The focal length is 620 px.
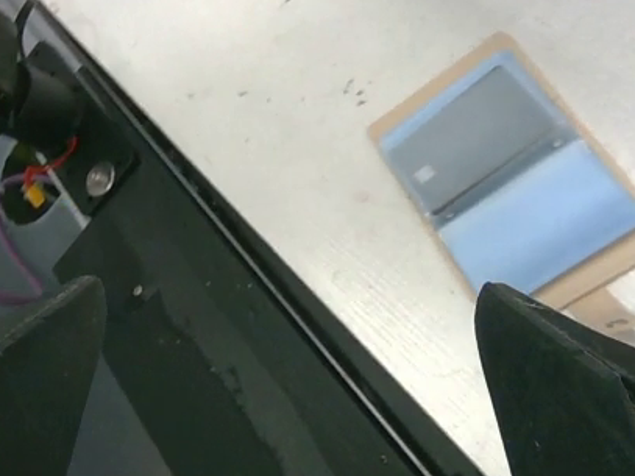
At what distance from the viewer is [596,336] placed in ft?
0.347

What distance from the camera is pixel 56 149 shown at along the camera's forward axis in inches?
20.18

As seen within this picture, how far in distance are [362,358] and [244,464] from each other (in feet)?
0.343

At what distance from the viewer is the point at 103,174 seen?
50.0 cm

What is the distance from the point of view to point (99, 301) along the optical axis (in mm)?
144

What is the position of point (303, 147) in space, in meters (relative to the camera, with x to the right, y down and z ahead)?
(-0.010, -0.063, 0.426)

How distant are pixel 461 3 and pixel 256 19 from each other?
16.0cm

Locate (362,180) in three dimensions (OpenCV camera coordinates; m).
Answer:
(0.029, -0.038, 0.400)

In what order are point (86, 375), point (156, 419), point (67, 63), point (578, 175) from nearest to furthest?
point (86, 375), point (578, 175), point (156, 419), point (67, 63)

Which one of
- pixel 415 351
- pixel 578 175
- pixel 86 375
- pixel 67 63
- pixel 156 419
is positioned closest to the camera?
pixel 86 375

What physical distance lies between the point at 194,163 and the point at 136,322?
0.419 ft

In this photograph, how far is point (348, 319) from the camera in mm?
385

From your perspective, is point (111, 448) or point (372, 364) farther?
point (111, 448)

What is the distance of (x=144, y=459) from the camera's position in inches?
17.04

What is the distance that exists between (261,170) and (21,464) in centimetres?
34.5

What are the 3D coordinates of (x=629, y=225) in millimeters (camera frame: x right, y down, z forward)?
(158, -6, 313)

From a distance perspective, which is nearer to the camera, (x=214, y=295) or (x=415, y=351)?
(x=415, y=351)

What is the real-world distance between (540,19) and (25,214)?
1.471 ft

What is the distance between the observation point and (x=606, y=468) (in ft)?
0.293

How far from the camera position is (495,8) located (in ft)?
1.253

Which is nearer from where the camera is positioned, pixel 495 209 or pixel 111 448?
pixel 495 209

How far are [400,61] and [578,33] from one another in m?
0.109

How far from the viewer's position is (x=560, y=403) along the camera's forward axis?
10.3cm
